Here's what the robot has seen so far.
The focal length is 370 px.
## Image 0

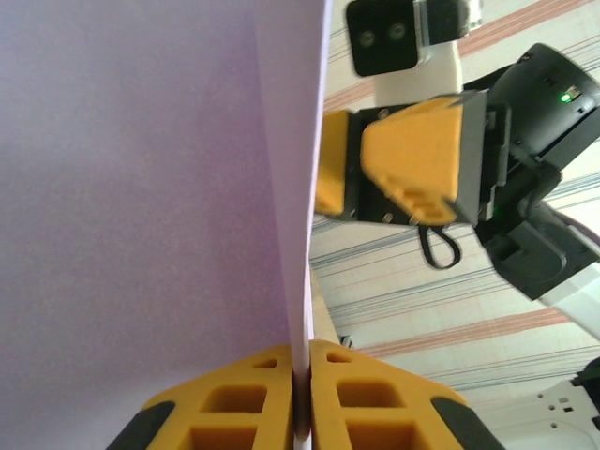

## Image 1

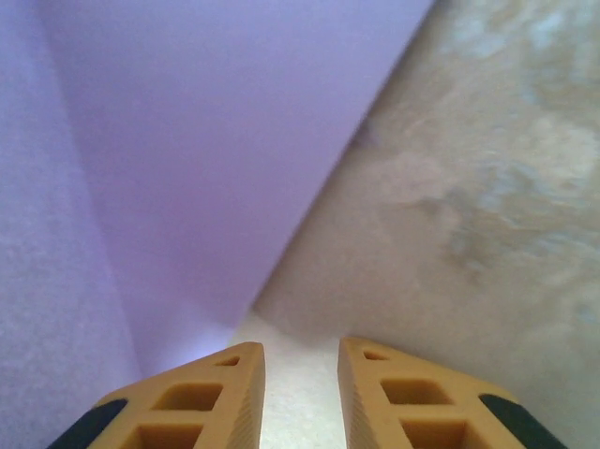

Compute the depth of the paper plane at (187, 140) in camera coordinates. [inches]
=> 3.8 inches
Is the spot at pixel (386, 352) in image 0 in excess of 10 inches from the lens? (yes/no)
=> Yes
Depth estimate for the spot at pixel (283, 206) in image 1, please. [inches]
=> 3.5 inches
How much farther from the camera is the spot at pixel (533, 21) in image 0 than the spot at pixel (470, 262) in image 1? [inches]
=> 20.4 inches
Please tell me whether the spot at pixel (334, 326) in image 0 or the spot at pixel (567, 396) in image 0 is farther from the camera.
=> The spot at pixel (334, 326) in image 0
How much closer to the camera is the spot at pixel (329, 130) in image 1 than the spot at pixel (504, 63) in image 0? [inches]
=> 21.1 inches
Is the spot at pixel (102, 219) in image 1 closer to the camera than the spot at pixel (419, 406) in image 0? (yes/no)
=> No
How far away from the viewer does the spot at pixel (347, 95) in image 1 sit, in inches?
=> 2.9 inches
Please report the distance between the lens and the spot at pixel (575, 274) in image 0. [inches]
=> 10.4 inches
